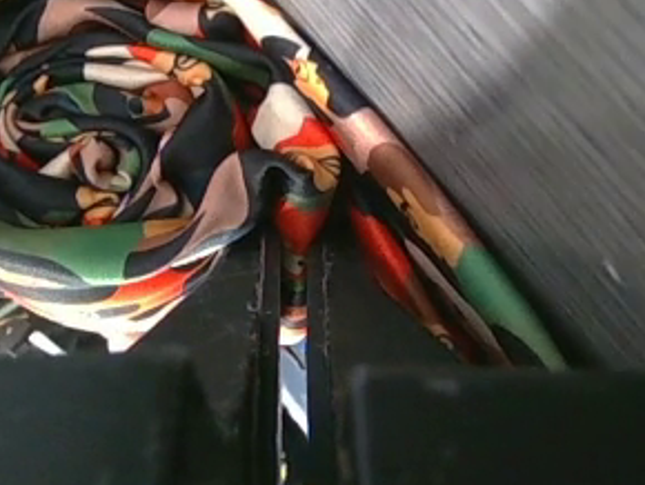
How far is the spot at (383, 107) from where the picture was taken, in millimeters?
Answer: 108 millimeters
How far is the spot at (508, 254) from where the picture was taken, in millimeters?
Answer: 104 millimeters
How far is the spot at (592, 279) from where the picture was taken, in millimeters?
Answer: 87 millimeters
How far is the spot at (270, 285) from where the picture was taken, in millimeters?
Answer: 113 millimeters
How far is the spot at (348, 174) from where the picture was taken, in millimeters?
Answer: 119 millimeters
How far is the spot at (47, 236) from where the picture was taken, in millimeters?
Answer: 121 millimeters
